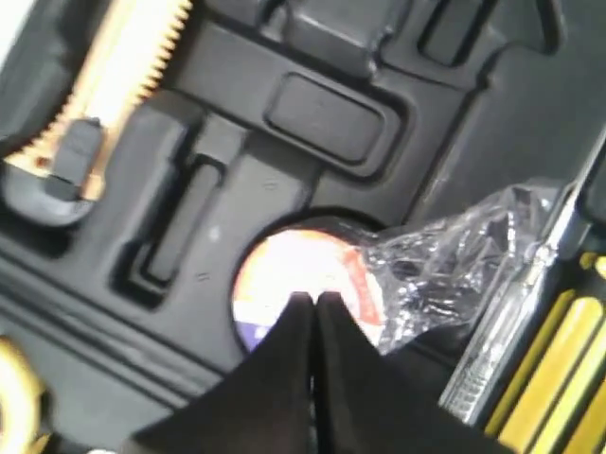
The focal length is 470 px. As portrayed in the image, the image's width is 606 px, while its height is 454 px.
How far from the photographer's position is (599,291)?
148 millimetres

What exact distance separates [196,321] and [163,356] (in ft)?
0.05

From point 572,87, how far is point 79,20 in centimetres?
16.7

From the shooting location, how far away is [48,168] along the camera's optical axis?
166 millimetres

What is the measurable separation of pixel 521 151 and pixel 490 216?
0.02 meters

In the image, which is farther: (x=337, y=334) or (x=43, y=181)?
(x=43, y=181)

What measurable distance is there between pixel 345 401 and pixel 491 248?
0.09 m

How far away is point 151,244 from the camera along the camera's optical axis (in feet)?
0.55

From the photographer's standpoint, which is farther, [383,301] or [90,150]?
[90,150]

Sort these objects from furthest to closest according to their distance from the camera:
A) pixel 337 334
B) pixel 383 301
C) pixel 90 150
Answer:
pixel 90 150 > pixel 383 301 > pixel 337 334

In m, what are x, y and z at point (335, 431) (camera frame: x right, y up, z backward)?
(0.004, -0.029, -0.061)

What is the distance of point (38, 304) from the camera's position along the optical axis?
6.23 inches

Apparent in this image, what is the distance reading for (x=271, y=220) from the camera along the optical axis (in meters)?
0.16

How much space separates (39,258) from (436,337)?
135 millimetres

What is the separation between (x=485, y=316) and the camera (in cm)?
14.7

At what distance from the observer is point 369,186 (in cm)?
15.7

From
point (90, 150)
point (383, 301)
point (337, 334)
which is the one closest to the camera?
point (337, 334)

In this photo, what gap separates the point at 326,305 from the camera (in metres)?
0.11

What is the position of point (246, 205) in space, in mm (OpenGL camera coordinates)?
(-19, 1, -157)

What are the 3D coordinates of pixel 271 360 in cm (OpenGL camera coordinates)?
(-0.5, -2.7, -8.2)

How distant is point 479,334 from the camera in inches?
5.86

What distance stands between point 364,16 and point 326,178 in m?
0.06
